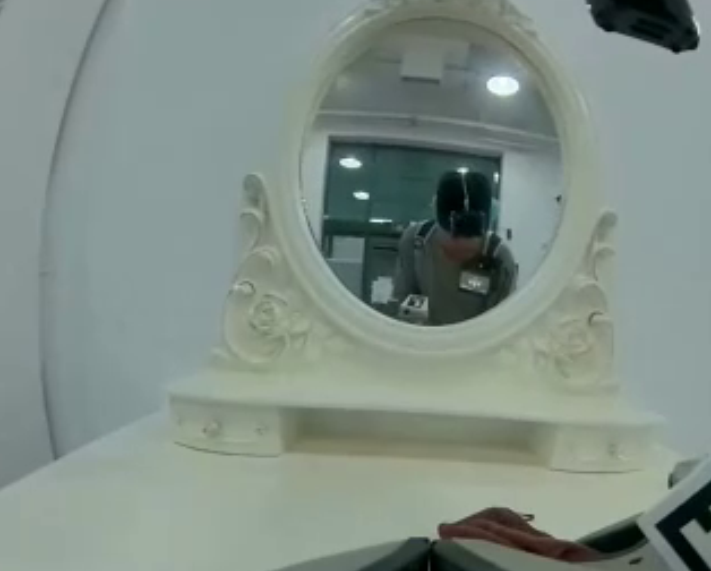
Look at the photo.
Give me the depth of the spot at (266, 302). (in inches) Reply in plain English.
The estimated depth of the spot at (266, 302) from the camera is 22.7 in.
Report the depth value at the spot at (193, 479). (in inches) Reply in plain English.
Relative to the camera, the spot at (193, 479) sits at a depth of 15.1 in.
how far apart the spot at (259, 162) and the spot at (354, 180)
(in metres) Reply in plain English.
The 3D distance between the spot at (259, 162) and the spot at (354, 180) comes to 0.181 m.
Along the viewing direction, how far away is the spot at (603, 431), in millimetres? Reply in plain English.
In camera coordinates, the spot at (603, 431) has a depth of 370 mm.
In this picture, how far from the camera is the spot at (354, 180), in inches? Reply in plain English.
From where the picture was taken, the spot at (354, 180) is about 23.8 in away.
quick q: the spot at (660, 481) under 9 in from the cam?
Nope.
